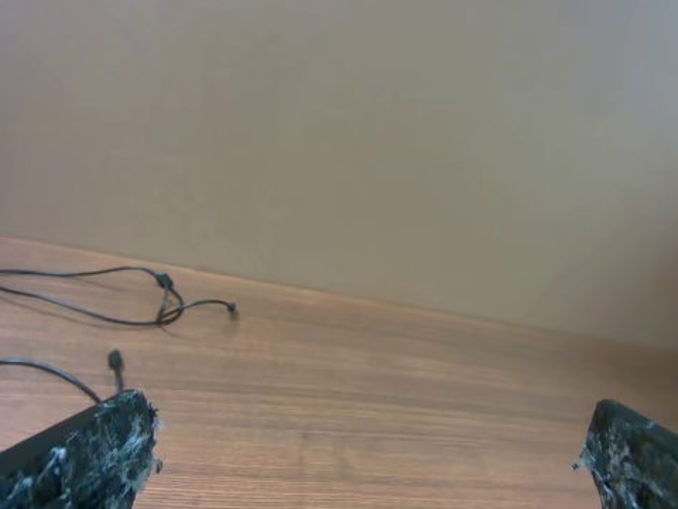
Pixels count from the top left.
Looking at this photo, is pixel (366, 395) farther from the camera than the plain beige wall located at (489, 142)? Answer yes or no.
no
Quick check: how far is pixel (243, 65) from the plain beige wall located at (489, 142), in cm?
33.0 centimeters
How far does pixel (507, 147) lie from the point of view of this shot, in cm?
61.7 centimeters
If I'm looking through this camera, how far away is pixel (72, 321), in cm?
46.7 centimeters
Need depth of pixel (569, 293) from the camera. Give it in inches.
28.6 inches
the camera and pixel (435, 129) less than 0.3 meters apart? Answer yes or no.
no
